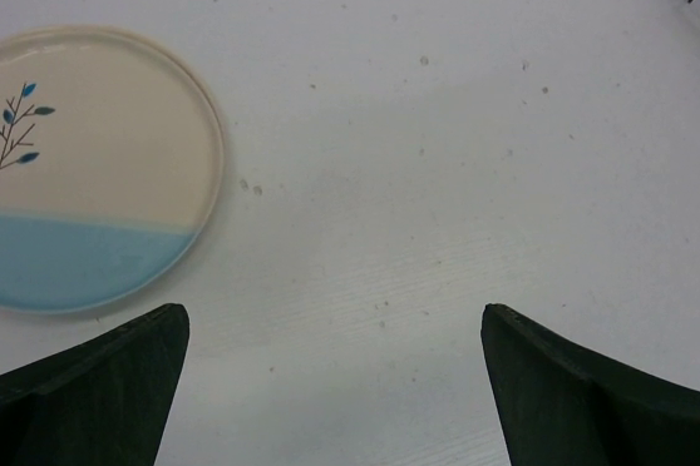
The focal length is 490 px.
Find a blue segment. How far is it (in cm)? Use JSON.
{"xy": [26, 263], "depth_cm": 32.4}
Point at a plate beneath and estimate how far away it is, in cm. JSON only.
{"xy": [85, 142], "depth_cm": 35.3}
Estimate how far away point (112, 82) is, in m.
0.362
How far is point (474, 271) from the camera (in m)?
0.375
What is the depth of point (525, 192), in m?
0.394
